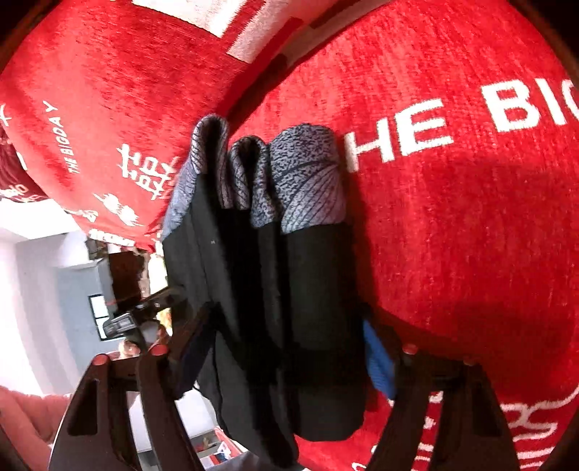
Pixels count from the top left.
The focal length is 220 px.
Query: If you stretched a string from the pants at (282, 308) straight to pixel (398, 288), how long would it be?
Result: 54 millimetres.
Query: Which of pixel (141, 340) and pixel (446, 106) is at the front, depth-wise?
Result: Pixel (446, 106).
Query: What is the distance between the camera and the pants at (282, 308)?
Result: 96 millimetres.
